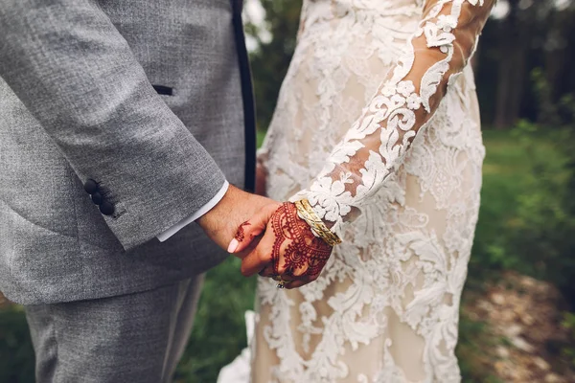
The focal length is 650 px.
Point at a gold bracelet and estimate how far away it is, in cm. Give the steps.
Position in the image: (315, 222)
Edge pixels: (296, 201), (335, 244)
Size in pixels = sqrt((335 - 296)^2 + (244 - 201)^2) = 58 px
Actual size: about 6.3 cm
Depth = focal length * actual size / size in pixels = 650 * 6.3 / 58 = 70.6 cm
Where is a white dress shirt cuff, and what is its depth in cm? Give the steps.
Position in the image: (195, 214)
Edge pixels: (160, 240), (229, 186)
Size in pixels = sqrt((229 - 160)^2 + (240 - 186)^2) = 88 px
Actual size: about 9.8 cm
Depth = focal length * actual size / size in pixels = 650 * 9.8 / 88 = 72.4 cm
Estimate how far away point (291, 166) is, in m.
0.935
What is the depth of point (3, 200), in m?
0.755
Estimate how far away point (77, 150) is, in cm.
67.4
